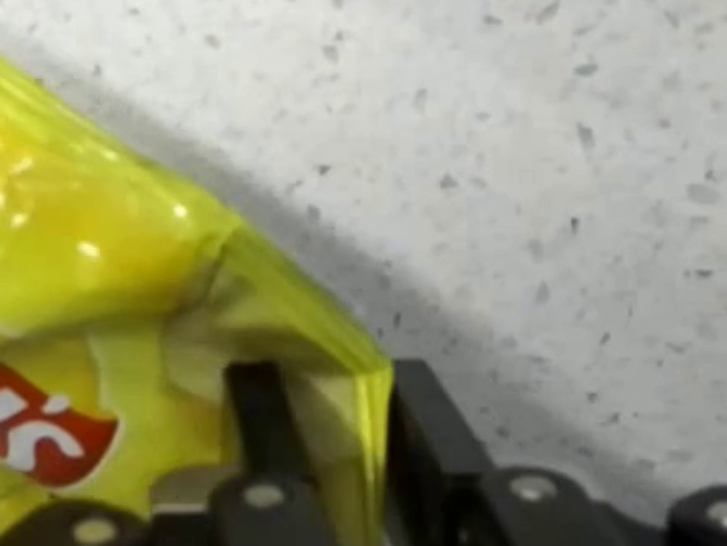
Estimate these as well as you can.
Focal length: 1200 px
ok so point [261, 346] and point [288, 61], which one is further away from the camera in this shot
Point [288, 61] is further.

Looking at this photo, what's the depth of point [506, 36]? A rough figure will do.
About 198 mm.

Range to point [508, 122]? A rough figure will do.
202 mm from the camera.

